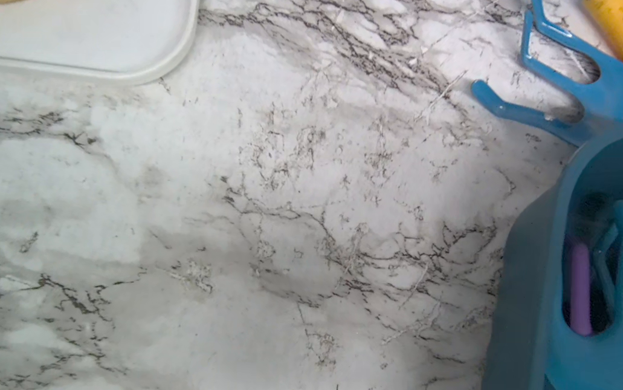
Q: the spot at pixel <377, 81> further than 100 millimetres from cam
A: yes
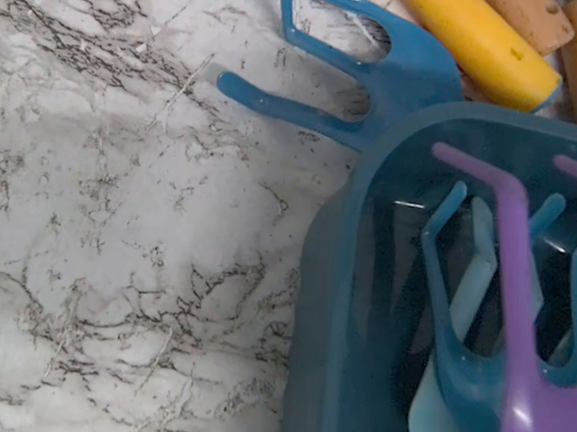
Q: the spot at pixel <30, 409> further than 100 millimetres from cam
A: yes
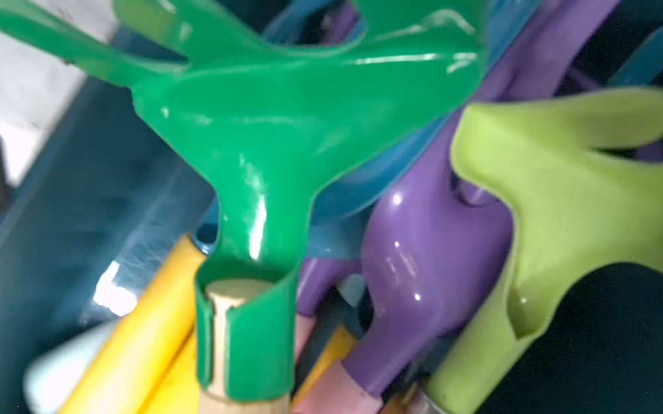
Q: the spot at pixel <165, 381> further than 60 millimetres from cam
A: yes
